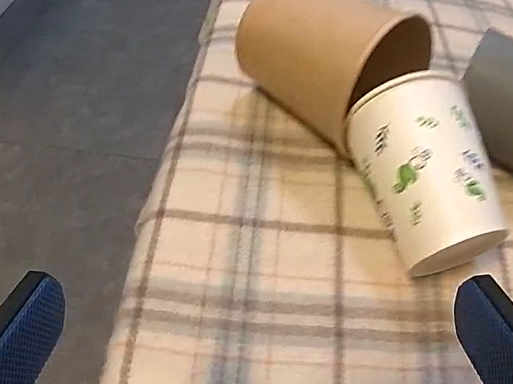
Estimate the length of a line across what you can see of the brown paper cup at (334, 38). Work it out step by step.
True size ≈ 7.7 cm
Edges: (276, 103), (369, 0)
Size in the image = sqrt((369 - 276)^2 + (103 - 0)^2) = 139 px
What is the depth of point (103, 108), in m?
1.032
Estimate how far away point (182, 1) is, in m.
1.337
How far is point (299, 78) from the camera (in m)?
0.247
